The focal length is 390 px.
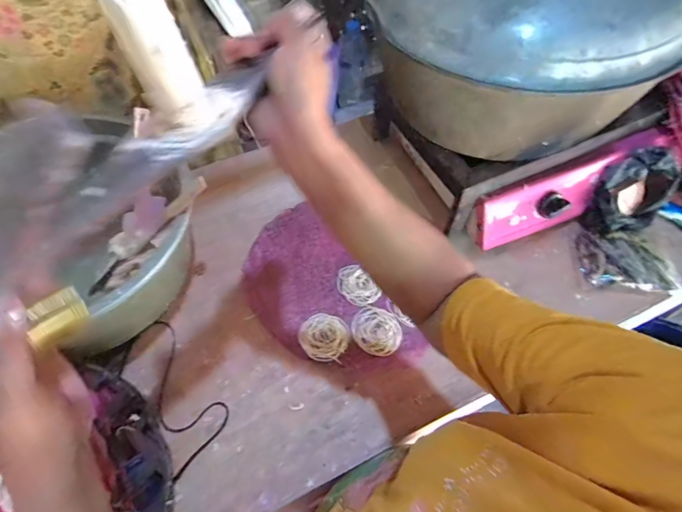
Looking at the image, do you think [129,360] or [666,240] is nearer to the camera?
[129,360]

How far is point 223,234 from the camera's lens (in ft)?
2.647

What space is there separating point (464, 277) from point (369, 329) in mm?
278

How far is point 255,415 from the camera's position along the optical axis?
55.2 cm

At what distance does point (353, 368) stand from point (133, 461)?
314mm

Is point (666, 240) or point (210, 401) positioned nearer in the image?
point (210, 401)

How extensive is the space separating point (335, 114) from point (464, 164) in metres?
0.493

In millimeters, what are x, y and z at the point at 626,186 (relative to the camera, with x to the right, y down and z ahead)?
(521, -127, 722)

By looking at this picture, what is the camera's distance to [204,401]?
0.563 meters

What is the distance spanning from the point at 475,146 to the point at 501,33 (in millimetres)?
165

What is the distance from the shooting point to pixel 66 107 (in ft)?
2.223

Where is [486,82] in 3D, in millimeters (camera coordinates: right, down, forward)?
(175, -210, 472)

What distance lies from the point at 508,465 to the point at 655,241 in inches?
23.61

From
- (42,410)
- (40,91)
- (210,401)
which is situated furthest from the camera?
(40,91)

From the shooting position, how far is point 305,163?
0.319 m

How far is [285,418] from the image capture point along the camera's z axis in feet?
1.810

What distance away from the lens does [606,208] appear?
0.688 m

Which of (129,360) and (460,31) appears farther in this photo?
(129,360)

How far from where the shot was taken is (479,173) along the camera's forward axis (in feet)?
2.078

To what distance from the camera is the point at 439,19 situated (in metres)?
0.468

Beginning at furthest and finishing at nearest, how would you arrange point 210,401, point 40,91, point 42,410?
point 40,91, point 210,401, point 42,410

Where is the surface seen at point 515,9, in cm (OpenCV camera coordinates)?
(20.2, -28.7, 45.5)

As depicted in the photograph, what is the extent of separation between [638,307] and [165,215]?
76.7 centimetres
